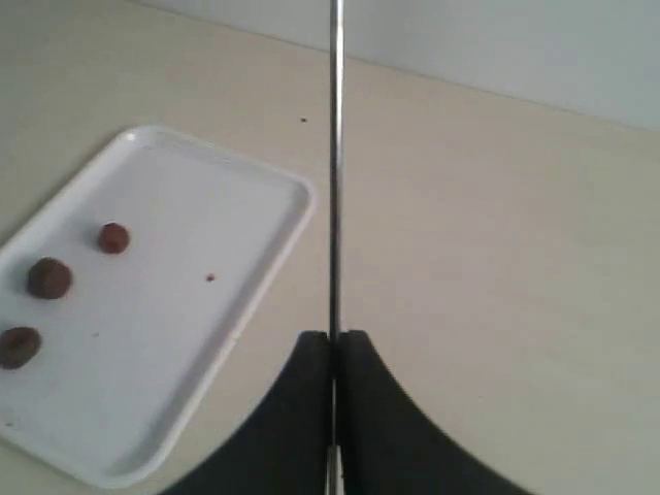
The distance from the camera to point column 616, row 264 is 16.0 inches.
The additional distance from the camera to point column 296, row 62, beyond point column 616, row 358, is 7.8 inches.
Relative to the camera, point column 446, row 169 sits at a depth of 18.3 inches.
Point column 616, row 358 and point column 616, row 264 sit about 3.3 inches from each other.
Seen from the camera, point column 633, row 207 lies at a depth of 17.4 inches.
